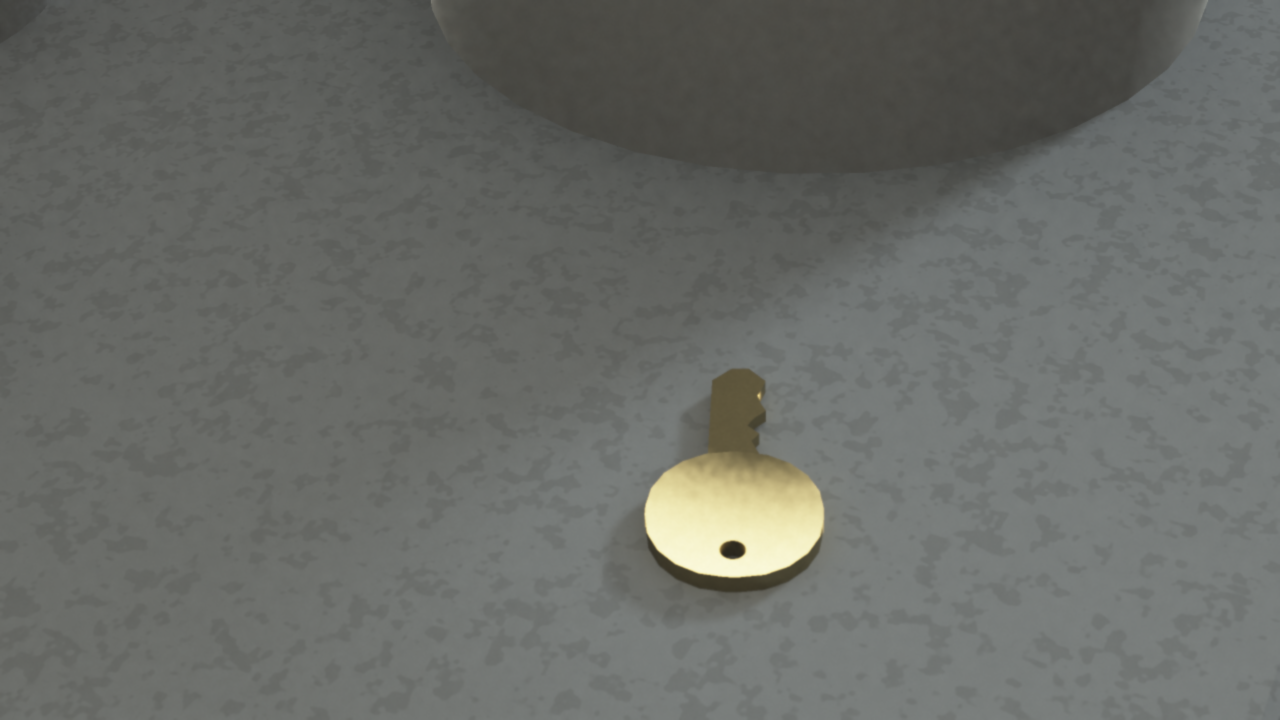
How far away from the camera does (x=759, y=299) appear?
0.333 metres

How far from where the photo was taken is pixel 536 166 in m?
0.366

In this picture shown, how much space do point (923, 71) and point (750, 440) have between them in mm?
85

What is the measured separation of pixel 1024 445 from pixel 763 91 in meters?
0.086

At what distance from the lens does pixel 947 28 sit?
0.342 meters

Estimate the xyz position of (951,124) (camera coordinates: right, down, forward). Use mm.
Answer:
(56, -42, 356)

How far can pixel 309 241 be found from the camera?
35.1cm

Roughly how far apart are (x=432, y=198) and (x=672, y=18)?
55 mm

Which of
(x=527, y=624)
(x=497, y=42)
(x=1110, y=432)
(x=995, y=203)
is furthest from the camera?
(x=497, y=42)

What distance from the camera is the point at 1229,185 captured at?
35.3 centimetres

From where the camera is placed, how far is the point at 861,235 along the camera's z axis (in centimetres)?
34.6

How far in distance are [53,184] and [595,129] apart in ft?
0.332

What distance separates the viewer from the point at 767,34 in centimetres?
34.3

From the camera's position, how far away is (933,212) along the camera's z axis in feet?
1.149

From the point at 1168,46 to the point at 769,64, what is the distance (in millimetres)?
85

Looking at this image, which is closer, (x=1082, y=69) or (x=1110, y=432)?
(x=1110, y=432)

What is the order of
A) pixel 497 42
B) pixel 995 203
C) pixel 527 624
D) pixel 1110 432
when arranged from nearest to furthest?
pixel 527 624 → pixel 1110 432 → pixel 995 203 → pixel 497 42

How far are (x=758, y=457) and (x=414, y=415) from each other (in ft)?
0.184

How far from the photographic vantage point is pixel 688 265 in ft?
1.119

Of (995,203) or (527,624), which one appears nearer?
(527,624)

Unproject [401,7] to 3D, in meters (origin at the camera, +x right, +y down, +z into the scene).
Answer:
(-0.050, -0.074, 0.414)

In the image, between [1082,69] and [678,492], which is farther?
[1082,69]

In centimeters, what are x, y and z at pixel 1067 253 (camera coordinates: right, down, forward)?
(7.3, -1.8, 34.0)
